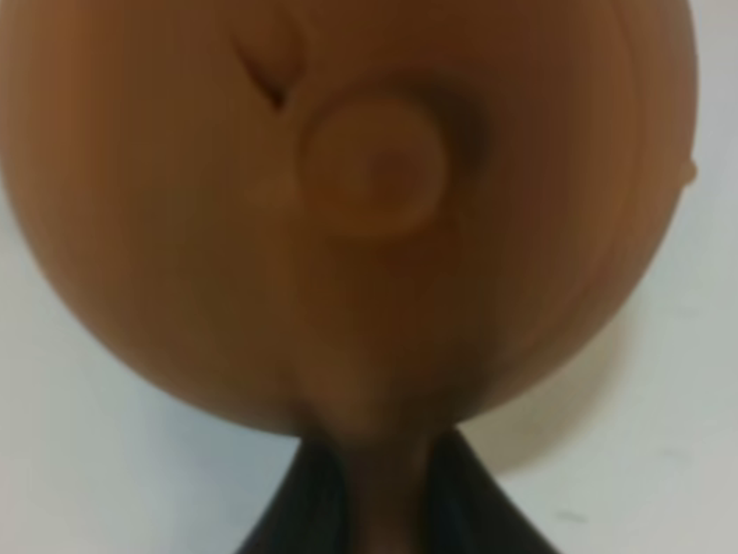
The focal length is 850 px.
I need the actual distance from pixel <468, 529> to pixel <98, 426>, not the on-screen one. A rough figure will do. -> 19 cm
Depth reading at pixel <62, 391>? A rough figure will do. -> 25 cm
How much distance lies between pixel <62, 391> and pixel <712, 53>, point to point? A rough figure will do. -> 27 cm
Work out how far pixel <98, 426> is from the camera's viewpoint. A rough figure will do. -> 26 cm
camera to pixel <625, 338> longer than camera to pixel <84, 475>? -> Yep
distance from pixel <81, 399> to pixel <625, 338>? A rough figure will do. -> 22 cm
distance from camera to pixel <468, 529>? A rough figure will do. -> 9 cm
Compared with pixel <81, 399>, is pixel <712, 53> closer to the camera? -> Nope
